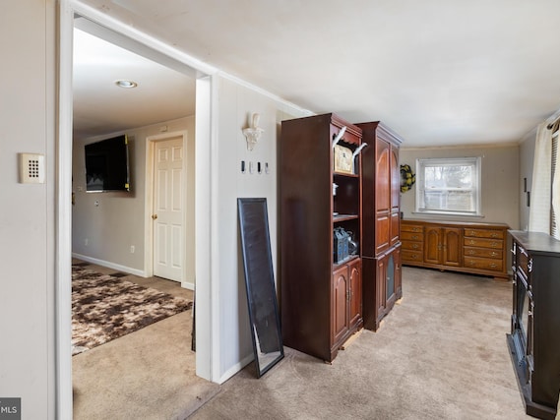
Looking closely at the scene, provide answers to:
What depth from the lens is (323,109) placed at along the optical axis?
10.6 feet

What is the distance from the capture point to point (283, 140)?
2.71 metres

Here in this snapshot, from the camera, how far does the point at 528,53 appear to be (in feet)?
6.27

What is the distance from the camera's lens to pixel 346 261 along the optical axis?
112 inches

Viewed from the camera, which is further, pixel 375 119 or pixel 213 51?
pixel 375 119

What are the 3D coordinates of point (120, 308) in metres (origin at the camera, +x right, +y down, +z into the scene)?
(-1.84, 1.13, 3.49)

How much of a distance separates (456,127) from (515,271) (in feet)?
6.62

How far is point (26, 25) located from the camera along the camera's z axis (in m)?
1.16

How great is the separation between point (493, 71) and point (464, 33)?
735 millimetres

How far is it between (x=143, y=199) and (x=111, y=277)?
1.30 m

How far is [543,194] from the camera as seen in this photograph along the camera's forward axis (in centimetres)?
340

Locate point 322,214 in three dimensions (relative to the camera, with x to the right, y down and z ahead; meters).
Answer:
(0.34, 0.04, 2.52)

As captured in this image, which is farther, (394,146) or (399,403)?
(394,146)

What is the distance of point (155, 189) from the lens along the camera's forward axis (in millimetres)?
4706

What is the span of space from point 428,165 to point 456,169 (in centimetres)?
45

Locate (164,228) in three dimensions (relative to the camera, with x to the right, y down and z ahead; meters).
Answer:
(-1.75, 0.28, 4.63)

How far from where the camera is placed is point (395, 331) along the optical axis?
309 cm

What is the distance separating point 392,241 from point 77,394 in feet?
10.6

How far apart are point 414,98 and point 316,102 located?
0.88 meters

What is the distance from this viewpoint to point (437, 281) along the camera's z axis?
190 inches

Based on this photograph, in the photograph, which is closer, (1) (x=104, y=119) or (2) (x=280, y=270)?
(2) (x=280, y=270)

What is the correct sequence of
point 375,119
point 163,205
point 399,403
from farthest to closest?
point 163,205 > point 375,119 > point 399,403

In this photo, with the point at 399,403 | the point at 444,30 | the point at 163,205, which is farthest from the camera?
the point at 163,205
